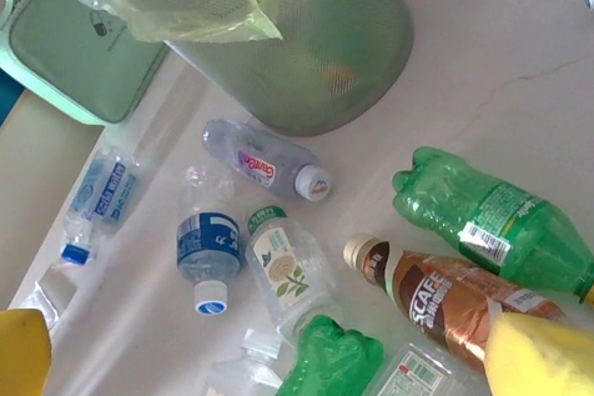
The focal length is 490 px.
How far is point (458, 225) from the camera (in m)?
0.335
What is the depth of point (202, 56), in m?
0.448
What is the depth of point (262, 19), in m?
0.369
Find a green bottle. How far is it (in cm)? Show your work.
Position in the image: (503, 227)
Opposite edges: (494, 272), (533, 195)
Size in the image = sqrt((533 - 494)**2 + (272 - 195)**2) = 86 px
Real size ~ 5.6 cm
Depth = focal length * real size / size in the image = 490 * 5.6 / 86 = 31.9 cm
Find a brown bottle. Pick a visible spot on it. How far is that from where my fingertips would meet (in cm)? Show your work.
Where the fingertips would meet: pixel (267, 335), depth ~ 9.4 cm
Brown bottle: pixel (447, 296), depth ~ 31.0 cm
Ahead = object depth - fingertip depth = 31.0 - 9.4 = 21.6 cm
Right of the fingertips ~ 11.7 cm
Down from the fingertips ~ 5.3 cm
Distance = sqrt(ahead**2 + right**2 + down**2) = sqrt(21.6**2 + 11.7**2 + 5.3**2) = 25.1 cm
